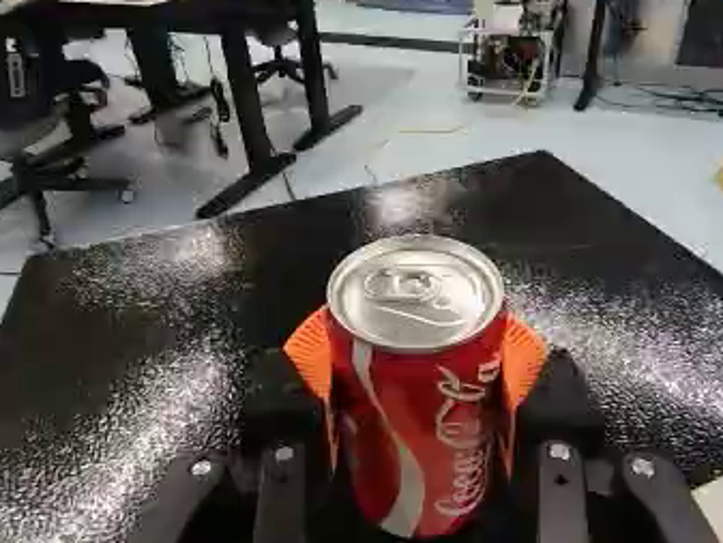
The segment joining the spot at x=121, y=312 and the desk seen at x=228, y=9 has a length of 1.45 metres.
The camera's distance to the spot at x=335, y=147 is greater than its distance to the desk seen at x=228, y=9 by 0.96 metres.
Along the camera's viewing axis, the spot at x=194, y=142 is 2.67 metres out.
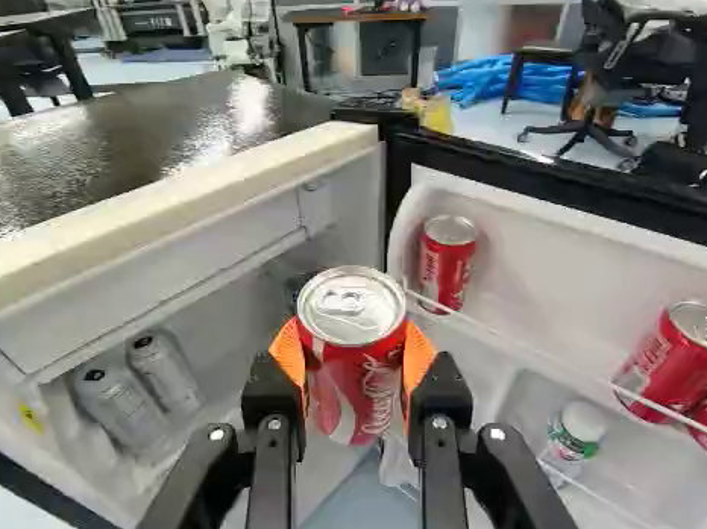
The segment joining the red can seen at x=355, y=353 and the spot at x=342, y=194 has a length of 0.36 metres.
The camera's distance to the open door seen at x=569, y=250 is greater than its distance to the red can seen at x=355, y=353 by 0.16 metres.
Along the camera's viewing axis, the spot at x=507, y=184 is 0.34 metres out.
